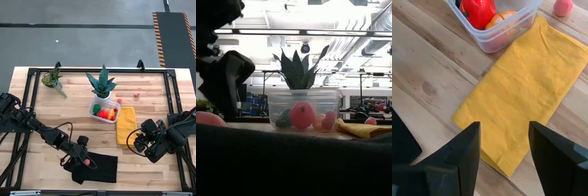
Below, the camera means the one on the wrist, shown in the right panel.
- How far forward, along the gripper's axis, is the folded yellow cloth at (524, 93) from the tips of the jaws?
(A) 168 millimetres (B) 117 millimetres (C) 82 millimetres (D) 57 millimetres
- A
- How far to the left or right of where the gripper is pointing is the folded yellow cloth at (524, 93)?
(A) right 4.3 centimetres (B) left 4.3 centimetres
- A
